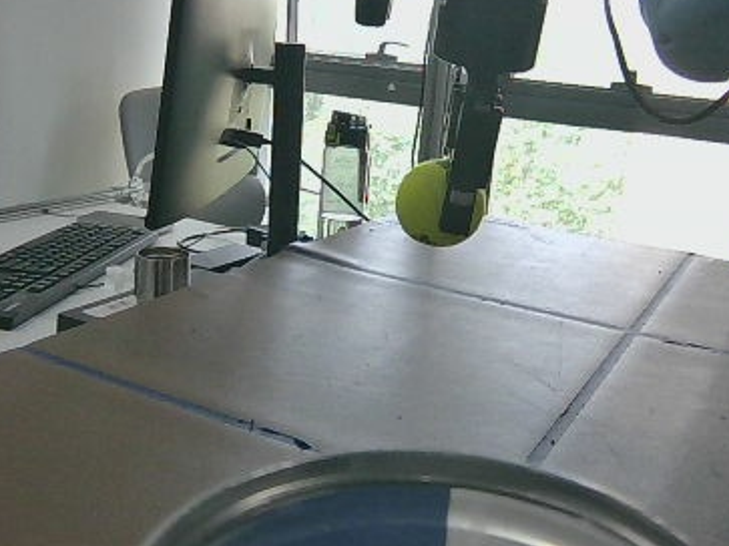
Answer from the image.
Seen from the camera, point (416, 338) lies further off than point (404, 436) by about 192 millimetres.
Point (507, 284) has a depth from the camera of 1044 millimetres.
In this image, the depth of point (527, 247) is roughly 1218 millimetres.
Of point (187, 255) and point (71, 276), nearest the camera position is point (187, 255).
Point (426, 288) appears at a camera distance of 999 millimetres.
